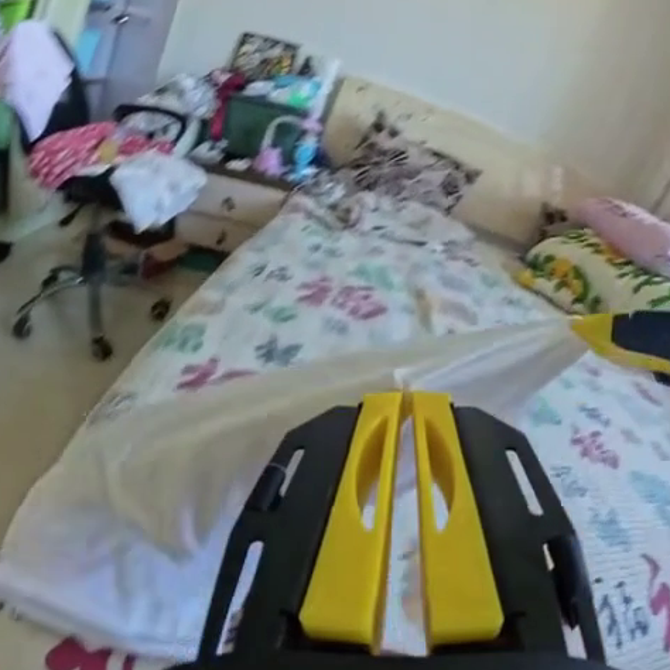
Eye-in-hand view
Q1. The surface at (563, 256) is how far from the camera?
A1. The surface at (563, 256) sits about 135.4 cm away.

Q2. The surface at (280, 120) and the surface at (69, 342): which of them is farther from the lens?
A2. The more distant is the surface at (280, 120).

Q3. Find the distance between the surface at (69, 342) and the surface at (287, 546).
A3. That's roughly 133.0 cm.

Q4. how far apart the surface at (633, 257) and the surface at (280, 120)
A4. 149.5 cm or so.

